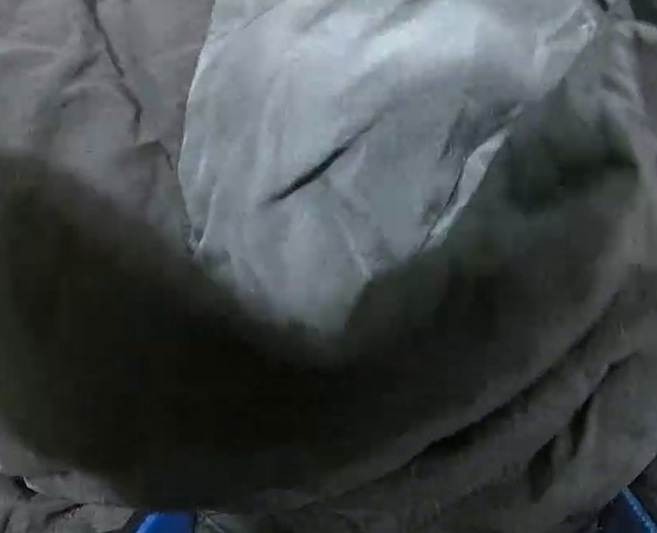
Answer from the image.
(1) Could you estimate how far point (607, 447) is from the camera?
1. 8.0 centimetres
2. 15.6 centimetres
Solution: 1.
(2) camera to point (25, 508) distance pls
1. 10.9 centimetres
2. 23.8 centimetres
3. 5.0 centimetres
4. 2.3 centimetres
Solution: 1.
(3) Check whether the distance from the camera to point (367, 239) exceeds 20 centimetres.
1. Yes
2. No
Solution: 2.
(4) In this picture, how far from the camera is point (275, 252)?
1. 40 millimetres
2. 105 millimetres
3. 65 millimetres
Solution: 2.
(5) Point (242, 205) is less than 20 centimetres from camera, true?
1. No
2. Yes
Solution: 2.
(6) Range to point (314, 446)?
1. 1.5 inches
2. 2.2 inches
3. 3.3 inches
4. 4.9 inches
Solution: 3.
